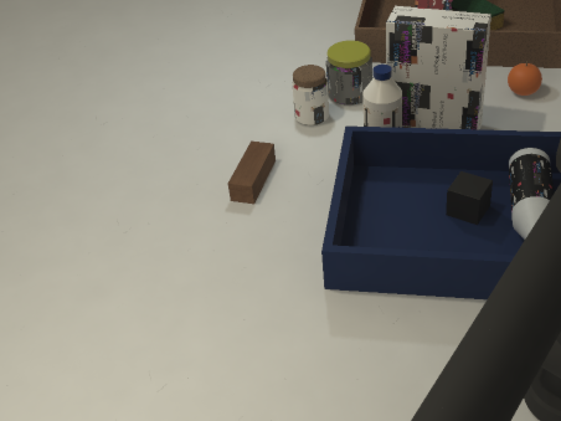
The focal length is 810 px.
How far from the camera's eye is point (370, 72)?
1.493 metres

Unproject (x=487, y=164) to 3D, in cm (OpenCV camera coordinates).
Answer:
(33.8, -7.5, 132.5)

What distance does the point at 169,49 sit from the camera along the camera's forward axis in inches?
68.66

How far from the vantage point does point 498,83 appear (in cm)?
153.1

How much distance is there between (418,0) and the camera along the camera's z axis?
1.611m

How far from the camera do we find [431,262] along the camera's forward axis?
1.096m

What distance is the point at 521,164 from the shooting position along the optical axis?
1.243m

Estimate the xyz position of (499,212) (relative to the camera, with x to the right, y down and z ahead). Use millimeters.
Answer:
(338, 4, 1252)

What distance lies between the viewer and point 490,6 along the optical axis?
5.496 feet

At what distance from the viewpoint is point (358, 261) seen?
111.8 cm

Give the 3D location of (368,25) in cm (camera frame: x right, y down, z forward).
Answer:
(18.9, -39.8, 174.2)

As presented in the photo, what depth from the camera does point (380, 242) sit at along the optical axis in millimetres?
1225
